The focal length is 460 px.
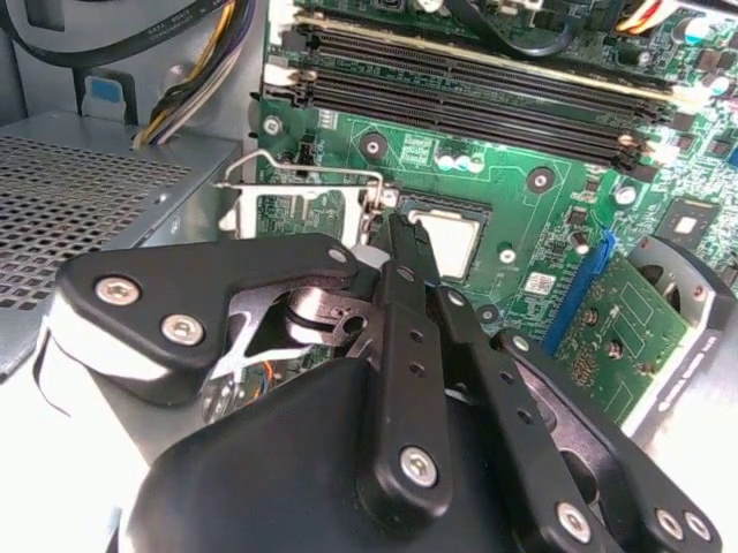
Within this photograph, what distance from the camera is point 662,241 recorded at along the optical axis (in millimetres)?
181

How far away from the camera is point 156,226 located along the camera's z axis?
0.14m

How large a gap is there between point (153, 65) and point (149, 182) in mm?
71

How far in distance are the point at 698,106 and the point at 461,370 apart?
14.2cm

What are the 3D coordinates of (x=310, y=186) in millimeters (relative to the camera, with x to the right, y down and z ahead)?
(-24, -37, 190)

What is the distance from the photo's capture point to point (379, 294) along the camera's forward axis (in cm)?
11.2

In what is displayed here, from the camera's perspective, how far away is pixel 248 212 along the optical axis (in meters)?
0.19

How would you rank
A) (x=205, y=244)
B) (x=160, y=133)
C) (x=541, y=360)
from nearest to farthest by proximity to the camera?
(x=205, y=244) → (x=541, y=360) → (x=160, y=133)

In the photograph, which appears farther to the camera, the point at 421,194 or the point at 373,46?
the point at 421,194

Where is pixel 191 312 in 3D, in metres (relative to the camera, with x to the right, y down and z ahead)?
(-0.029, 0.006, 0.075)

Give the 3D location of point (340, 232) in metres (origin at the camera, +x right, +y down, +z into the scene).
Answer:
(-0.013, -0.020, 0.220)

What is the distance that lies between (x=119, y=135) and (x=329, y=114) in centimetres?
9.0

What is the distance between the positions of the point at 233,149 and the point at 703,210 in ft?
0.70

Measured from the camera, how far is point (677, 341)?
0.512ft

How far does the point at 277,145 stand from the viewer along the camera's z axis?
0.20m

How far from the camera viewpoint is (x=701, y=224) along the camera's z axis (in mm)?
207

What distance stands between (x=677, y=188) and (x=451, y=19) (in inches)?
4.93

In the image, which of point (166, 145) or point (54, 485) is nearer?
point (54, 485)

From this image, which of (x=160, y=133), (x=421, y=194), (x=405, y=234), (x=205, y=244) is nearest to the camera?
(x=205, y=244)

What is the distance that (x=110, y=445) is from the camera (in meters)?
0.07

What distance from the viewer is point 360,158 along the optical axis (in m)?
0.20

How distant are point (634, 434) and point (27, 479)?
20.0 cm
